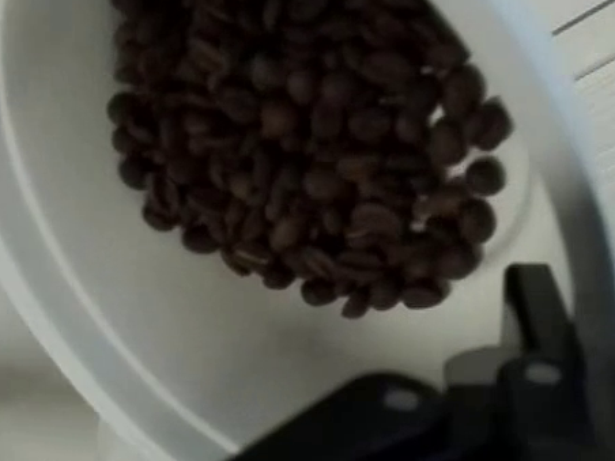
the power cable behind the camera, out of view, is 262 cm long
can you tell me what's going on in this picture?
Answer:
it's a close-up look down into a white container with a pile of dark brown coffee beans in it, with black gripper parts at the bottom right.
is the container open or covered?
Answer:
open, no lid on it
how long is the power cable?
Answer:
262 cm
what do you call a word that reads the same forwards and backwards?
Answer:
it's called a palindrome, like 'level'.
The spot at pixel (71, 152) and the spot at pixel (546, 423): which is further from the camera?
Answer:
The spot at pixel (71, 152)
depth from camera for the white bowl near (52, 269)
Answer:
Approximately 232 mm
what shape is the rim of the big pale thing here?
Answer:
it's rounded, and looks like a curved oval from this angle.
